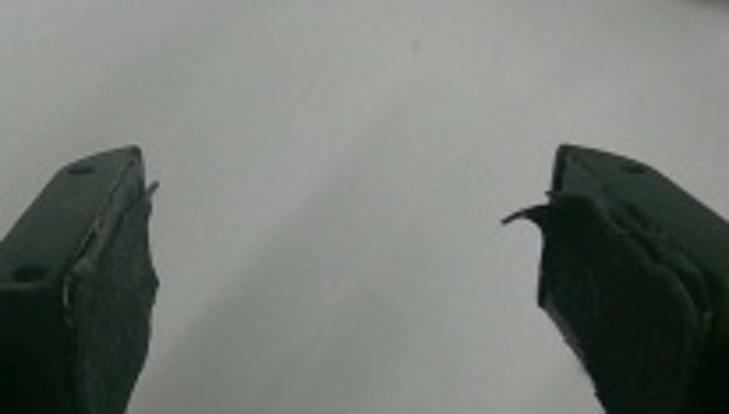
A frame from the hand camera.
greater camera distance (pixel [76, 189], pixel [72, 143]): pixel [72, 143]
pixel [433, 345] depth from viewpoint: 17.5 centimeters
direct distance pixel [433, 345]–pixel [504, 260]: 2.8 centimeters
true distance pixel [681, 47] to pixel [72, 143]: 16.2 centimeters
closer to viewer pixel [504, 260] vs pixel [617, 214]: pixel [617, 214]
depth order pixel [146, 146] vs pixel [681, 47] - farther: pixel [681, 47]
